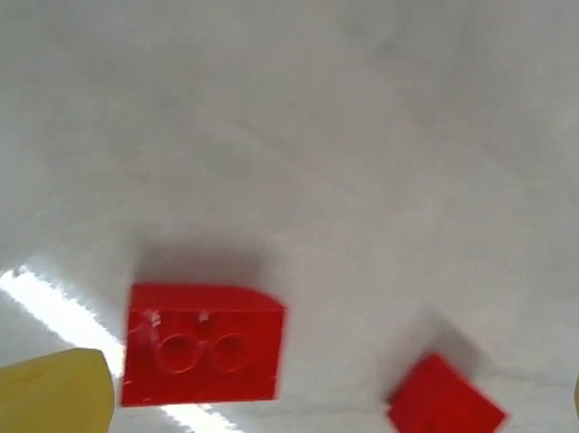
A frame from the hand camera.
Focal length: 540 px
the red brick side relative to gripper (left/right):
left
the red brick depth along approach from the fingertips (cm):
5
